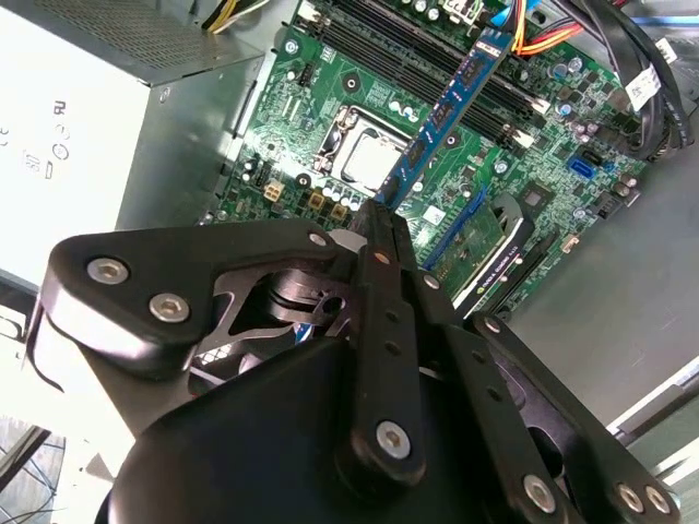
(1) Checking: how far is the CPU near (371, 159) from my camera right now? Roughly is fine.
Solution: 29 cm.
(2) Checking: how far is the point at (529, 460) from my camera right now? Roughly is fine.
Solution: 7 cm.
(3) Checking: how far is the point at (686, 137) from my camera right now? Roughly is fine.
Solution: 22 cm.
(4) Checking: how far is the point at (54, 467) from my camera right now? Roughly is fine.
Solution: 202 cm.
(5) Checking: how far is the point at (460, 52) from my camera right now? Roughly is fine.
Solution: 25 cm.
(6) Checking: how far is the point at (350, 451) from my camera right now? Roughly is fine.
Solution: 6 cm.
